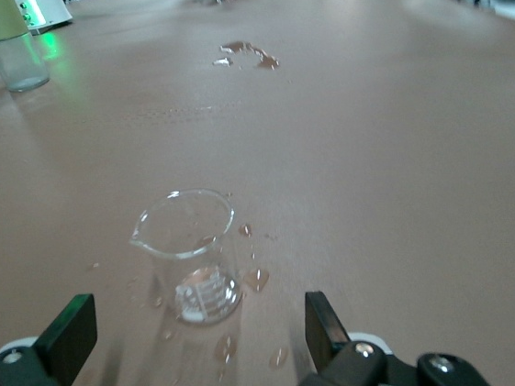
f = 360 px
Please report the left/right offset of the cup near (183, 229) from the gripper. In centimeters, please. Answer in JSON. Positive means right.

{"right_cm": -1.9}

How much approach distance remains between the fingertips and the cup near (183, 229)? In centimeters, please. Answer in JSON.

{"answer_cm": 9.9}

